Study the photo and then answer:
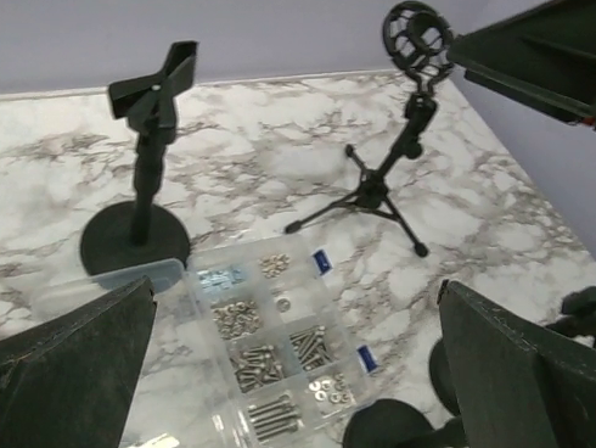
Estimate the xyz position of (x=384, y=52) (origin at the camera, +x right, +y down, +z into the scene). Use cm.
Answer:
(15.7, -30.7, 85.6)

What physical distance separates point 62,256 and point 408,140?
0.377 m

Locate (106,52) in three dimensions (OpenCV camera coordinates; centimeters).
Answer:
(-23.3, -20.8, 59.0)

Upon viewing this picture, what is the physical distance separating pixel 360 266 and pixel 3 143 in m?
0.428

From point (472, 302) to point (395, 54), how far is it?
0.440m

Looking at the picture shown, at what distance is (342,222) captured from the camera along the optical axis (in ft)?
2.057

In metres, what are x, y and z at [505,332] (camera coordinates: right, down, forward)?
(0.044, 0.023, 0.098)

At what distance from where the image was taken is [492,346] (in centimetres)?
10.5

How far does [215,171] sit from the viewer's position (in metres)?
0.603

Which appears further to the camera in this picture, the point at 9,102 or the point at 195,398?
the point at 9,102

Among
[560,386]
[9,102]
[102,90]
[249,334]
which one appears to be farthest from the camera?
[102,90]

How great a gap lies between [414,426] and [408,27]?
42.2 cm

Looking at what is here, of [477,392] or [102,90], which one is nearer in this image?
[477,392]

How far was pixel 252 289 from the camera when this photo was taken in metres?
0.518

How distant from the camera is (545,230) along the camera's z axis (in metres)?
0.771

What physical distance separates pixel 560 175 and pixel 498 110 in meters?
0.172

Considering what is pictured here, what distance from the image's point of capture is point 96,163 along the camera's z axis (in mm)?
550

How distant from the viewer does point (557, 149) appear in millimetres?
826

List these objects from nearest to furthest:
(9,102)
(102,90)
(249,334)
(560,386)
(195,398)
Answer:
(560,386) < (195,398) < (249,334) < (9,102) < (102,90)

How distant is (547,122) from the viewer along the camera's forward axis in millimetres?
830

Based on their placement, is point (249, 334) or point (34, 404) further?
point (249, 334)

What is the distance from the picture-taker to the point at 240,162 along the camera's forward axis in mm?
625

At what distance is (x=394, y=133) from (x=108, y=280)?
1.659 feet
